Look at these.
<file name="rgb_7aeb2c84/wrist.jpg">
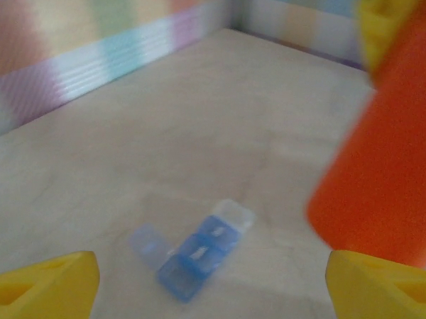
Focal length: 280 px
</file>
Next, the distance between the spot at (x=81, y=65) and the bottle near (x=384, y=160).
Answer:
Approx. 49.7 cm
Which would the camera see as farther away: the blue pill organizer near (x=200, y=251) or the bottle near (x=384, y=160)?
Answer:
The blue pill organizer
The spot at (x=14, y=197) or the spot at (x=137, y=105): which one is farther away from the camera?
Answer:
The spot at (x=137, y=105)
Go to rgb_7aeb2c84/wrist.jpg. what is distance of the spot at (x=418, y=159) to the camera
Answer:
Approx. 9.0 cm
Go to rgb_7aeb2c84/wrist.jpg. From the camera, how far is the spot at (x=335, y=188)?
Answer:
Approx. 11.1 cm
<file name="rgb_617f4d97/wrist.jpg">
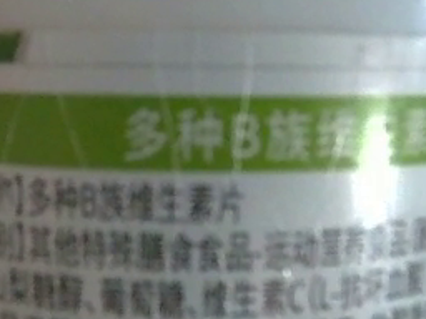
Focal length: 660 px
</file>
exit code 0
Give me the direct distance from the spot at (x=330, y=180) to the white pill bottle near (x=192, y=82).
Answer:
Approx. 1.2 cm
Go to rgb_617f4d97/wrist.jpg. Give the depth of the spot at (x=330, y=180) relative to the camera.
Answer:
Approx. 4.8 cm
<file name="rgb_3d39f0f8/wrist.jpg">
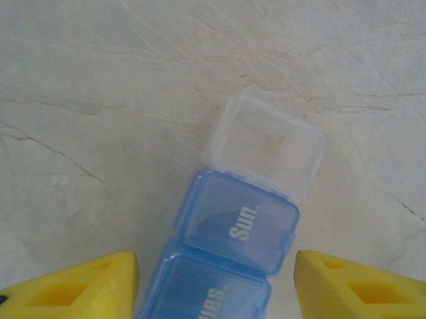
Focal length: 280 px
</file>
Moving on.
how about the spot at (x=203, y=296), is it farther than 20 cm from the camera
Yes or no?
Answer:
No
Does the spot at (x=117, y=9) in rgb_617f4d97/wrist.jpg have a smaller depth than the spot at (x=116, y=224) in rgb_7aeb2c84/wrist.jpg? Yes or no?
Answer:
Yes
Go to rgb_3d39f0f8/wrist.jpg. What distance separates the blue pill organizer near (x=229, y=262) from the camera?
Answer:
Approx. 9.6 cm
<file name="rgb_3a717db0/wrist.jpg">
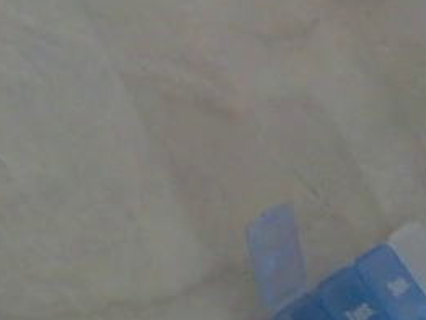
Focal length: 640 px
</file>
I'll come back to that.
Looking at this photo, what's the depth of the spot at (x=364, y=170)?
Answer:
Approx. 37.7 cm
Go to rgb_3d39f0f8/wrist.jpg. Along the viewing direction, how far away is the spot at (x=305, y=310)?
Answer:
Approx. 8.6 cm
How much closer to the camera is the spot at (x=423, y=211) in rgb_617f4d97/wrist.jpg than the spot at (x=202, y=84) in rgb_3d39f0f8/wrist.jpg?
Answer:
6.4 cm
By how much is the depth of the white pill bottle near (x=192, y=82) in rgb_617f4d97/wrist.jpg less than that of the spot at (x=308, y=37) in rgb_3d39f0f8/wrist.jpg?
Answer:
8.3 cm
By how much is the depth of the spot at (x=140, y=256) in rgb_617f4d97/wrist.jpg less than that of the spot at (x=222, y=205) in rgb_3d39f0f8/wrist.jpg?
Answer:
4.9 cm
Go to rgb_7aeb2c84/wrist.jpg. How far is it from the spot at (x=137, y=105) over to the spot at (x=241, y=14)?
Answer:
Approx. 45.1 cm
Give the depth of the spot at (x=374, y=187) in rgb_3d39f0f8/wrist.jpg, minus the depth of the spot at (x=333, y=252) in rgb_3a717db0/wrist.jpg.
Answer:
-19.7 cm
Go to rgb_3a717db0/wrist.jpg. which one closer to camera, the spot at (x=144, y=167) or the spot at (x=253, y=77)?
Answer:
The spot at (x=144, y=167)
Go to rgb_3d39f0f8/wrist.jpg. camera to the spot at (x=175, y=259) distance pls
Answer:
Approx. 9.2 cm
